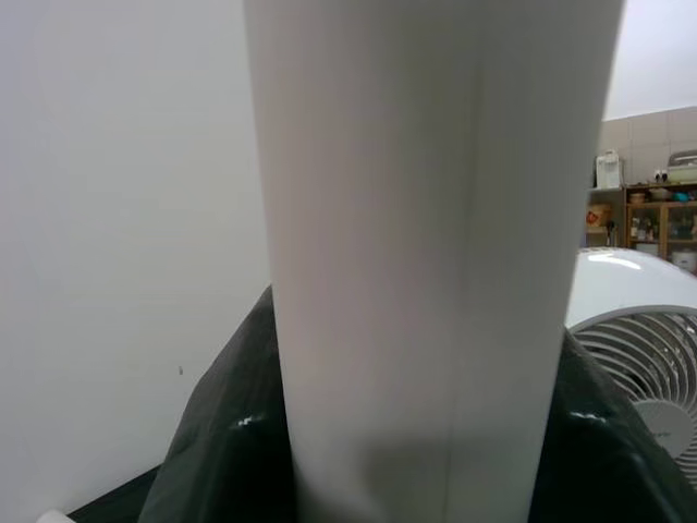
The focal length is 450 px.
Q: Are the camera and the leg at (436, 262) separated by more than 2 cm?
A: yes
Q: Are the camera and pixel (272, 382) separated by more than 10 cm?
A: no
Q: Are the camera and pixel (441, 486) separated by more than 10 cm?
A: no
